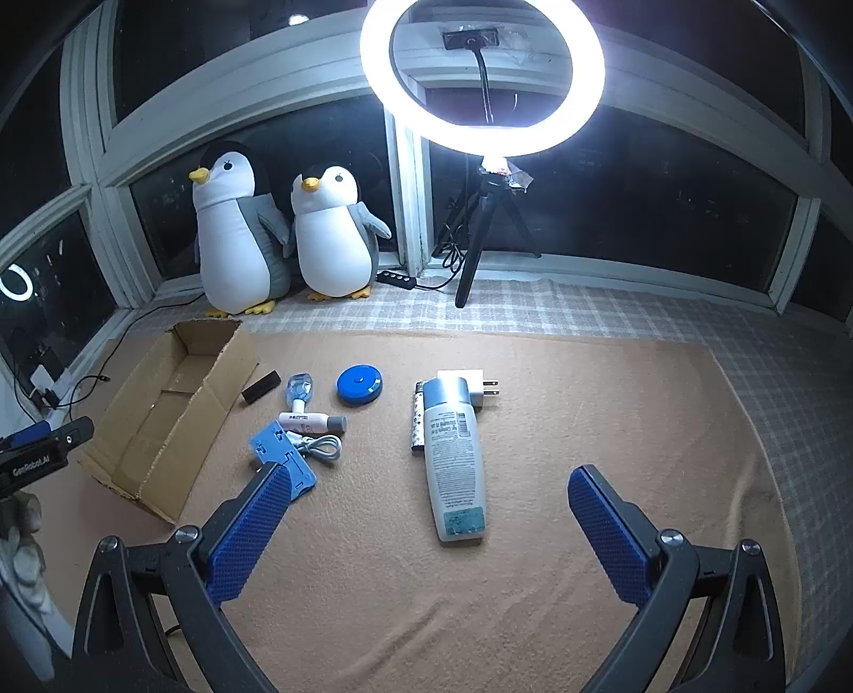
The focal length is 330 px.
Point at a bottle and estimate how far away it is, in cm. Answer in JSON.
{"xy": [456, 464], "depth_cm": 25.8}
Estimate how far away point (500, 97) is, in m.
0.35
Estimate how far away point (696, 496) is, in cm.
23.1
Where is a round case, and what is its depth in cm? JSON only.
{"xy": [360, 385], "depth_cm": 34.9}
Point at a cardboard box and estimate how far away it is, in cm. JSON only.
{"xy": [166, 421], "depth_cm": 33.2}
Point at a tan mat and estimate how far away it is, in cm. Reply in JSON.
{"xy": [586, 404], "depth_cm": 32.9}
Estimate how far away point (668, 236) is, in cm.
46.3
